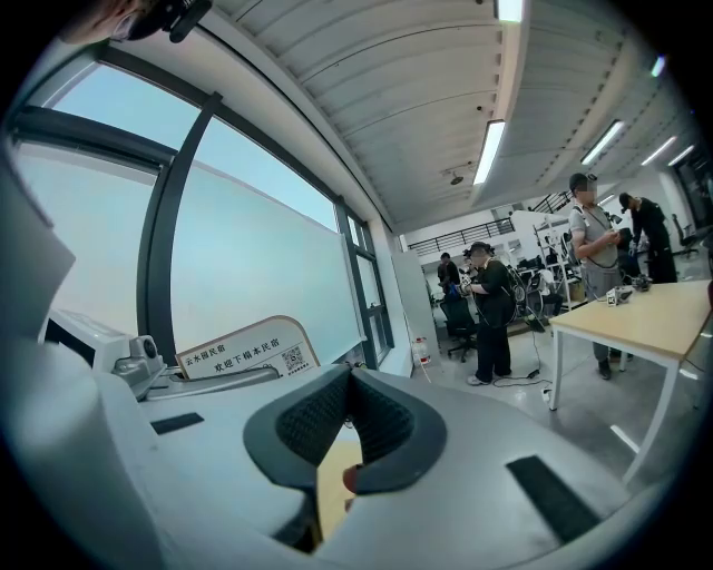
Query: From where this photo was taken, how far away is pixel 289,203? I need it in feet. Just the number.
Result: 4.2
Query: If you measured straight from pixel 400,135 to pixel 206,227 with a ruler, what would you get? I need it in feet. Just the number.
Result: 6.6
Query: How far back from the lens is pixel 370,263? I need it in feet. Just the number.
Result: 8.7
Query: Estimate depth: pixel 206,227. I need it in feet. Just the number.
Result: 2.1
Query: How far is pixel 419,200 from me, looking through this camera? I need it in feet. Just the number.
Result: 9.5
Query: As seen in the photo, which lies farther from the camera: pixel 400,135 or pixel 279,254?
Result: pixel 400,135
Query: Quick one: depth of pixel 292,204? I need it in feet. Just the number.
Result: 4.3
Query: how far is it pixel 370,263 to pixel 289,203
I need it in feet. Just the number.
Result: 5.3
